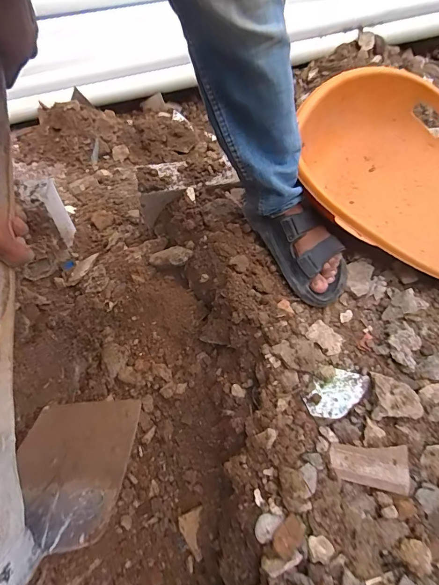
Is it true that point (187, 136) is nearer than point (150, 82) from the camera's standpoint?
Yes

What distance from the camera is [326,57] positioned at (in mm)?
1408

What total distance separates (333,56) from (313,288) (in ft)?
3.947

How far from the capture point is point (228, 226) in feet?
2.375

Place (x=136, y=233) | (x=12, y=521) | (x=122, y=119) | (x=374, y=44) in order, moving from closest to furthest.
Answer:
(x=12, y=521) → (x=136, y=233) → (x=374, y=44) → (x=122, y=119)

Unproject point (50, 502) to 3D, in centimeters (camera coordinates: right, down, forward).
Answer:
(-20.0, 24.8, 42.9)

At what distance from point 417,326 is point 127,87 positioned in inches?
59.37

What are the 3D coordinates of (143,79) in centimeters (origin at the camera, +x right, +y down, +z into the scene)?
(-31.9, -89.2, 152.3)

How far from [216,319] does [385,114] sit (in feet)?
1.806

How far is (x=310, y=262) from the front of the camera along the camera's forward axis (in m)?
0.631

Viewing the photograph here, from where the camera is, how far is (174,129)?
1.353m

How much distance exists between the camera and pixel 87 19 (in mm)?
1225

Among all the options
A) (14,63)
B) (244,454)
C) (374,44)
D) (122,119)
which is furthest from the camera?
(122,119)

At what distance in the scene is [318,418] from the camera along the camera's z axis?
0.535m

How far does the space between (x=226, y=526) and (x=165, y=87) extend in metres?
1.641

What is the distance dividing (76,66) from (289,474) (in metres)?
1.448

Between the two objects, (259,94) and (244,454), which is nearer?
(259,94)

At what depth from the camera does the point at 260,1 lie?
37.3 cm

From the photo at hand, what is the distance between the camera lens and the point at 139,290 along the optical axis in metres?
0.704

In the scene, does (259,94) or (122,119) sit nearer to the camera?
(259,94)

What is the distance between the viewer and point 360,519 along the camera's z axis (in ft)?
1.489

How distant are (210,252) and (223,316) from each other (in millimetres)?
137

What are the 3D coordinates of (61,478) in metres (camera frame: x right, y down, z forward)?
(-0.202, 0.237, 0.464)
